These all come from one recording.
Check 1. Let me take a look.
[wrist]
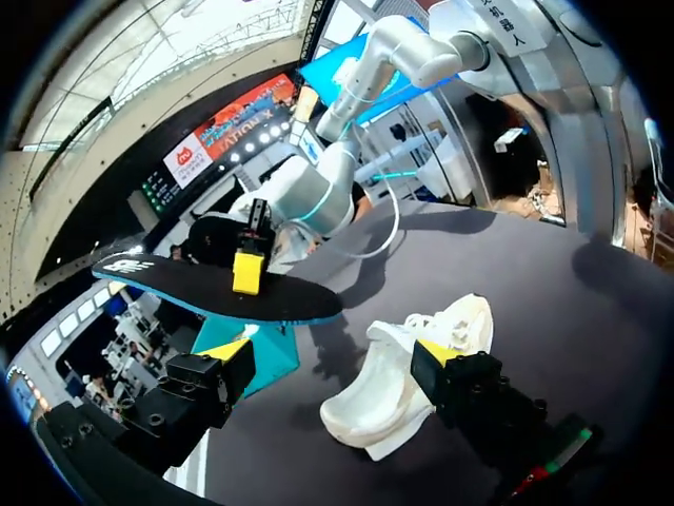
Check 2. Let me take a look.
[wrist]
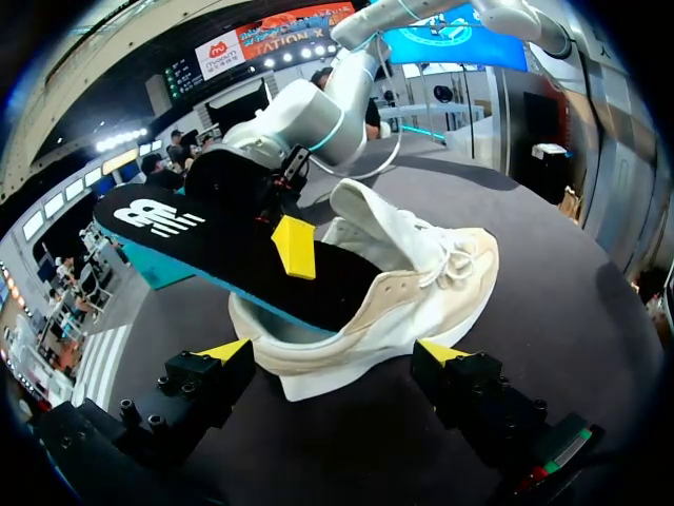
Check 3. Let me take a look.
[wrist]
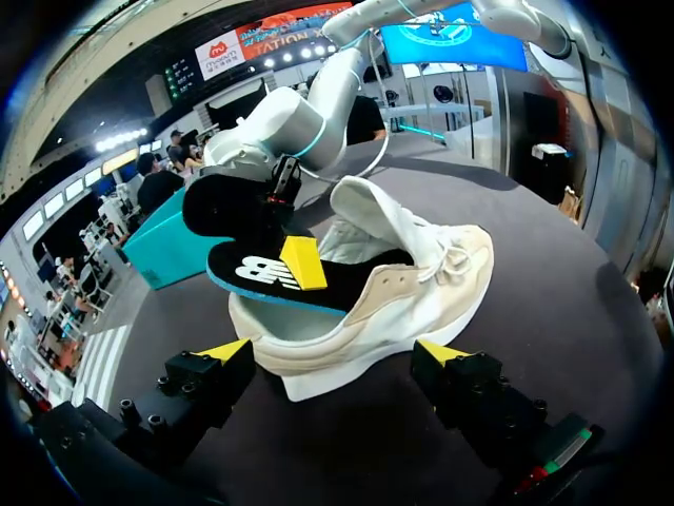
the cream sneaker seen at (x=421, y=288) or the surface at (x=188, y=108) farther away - The surface at (x=188, y=108).
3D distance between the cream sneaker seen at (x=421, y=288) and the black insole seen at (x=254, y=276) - 12.9 centimetres.
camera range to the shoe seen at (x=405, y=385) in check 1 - 21.0 centimetres.
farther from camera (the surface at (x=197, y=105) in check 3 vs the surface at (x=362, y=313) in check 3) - The surface at (x=197, y=105) in check 3.
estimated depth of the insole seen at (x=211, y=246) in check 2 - 11.3 centimetres.
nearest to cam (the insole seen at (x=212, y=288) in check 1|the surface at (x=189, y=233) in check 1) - The insole seen at (x=212, y=288) in check 1.
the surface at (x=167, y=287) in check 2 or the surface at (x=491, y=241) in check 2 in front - The surface at (x=491, y=241) in check 2.
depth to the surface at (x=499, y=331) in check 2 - 18.1 centimetres.
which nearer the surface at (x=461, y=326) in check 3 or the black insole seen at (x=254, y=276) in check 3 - The black insole seen at (x=254, y=276) in check 3.
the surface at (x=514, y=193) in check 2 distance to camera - 35.3 centimetres.
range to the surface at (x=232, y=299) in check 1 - 16.0 centimetres.
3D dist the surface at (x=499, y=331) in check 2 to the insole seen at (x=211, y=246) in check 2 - 26.9 centimetres.
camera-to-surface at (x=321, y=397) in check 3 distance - 18.7 centimetres.
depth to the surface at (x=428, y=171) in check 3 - 51.1 centimetres.
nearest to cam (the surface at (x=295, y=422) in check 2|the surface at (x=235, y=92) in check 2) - The surface at (x=295, y=422) in check 2.
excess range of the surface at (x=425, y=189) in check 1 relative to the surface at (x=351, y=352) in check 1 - 222.0 centimetres.
